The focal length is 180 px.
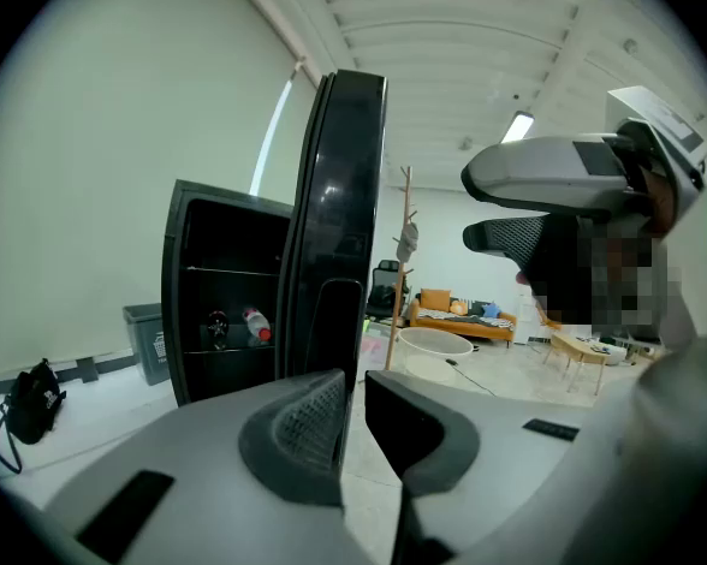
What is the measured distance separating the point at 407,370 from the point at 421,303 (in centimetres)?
198.8

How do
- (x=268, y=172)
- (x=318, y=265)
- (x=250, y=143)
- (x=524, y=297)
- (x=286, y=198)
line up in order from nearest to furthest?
(x=318, y=265) → (x=250, y=143) → (x=268, y=172) → (x=286, y=198) → (x=524, y=297)

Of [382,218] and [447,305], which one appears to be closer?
[447,305]

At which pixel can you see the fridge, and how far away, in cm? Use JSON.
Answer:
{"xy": [214, 287], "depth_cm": 52.3}

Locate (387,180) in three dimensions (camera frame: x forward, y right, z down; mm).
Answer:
(3331, 685, -2046)

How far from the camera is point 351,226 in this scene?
0.338 feet

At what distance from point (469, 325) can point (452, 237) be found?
1.679 meters

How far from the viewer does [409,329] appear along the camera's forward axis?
1.688m

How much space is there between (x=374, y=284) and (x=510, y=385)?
2.284 meters

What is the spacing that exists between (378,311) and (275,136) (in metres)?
2.217

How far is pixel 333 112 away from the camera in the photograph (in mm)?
98

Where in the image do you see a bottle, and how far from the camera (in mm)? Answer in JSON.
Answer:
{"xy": [256, 325], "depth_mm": 538}

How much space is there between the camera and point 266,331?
48.6 cm

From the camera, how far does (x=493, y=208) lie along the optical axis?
2.871 m

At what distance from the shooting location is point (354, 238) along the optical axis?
10.3 cm

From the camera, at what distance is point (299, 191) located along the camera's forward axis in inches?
3.99

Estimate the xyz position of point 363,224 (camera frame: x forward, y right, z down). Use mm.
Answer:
(103, 6, -34)

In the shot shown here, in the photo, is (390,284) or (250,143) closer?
(250,143)

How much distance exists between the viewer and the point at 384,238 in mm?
3548
